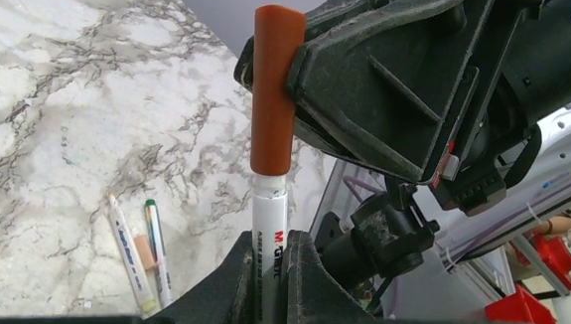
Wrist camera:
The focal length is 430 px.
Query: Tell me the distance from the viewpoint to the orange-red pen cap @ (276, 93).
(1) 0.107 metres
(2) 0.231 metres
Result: 1
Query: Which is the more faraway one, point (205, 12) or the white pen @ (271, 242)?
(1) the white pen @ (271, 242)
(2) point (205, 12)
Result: 2
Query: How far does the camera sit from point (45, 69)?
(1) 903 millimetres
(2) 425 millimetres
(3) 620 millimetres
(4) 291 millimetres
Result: 2
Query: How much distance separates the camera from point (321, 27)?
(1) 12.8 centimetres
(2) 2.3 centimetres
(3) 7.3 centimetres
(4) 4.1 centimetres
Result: 1
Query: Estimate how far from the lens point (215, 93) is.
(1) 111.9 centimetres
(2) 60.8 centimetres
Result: 2
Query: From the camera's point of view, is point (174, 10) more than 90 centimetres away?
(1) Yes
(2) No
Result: 2
